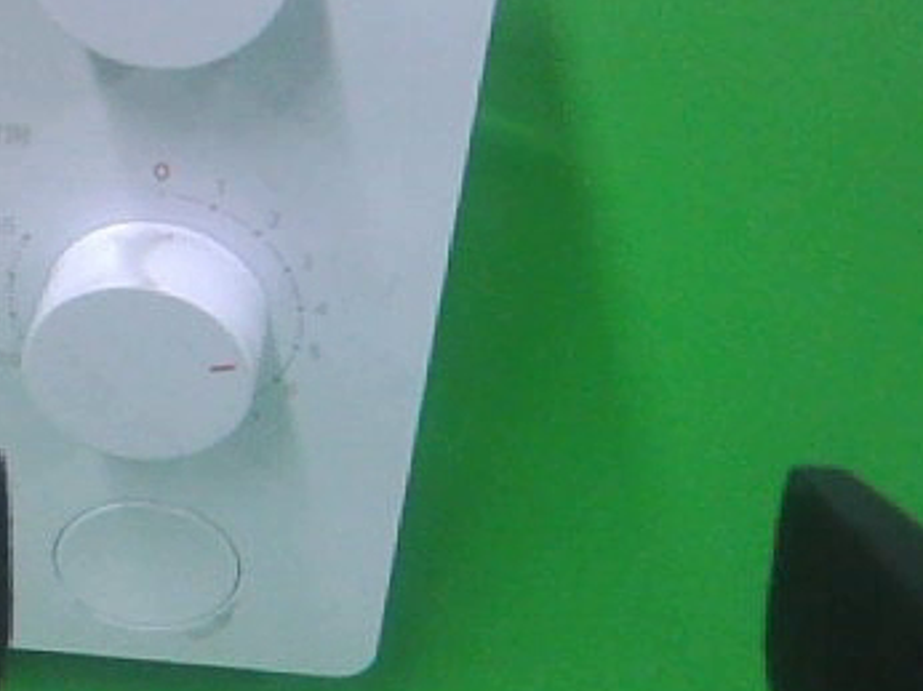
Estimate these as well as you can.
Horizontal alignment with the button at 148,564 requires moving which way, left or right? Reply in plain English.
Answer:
Measured against the claw, the button at 148,564 lies left.
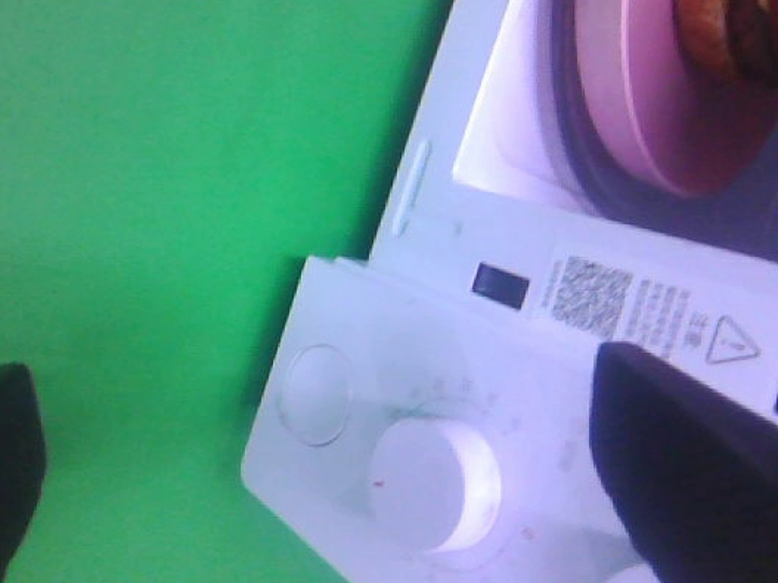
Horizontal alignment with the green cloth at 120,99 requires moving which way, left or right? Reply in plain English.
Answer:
Measured against the claw, the green cloth at 120,99 lies left.
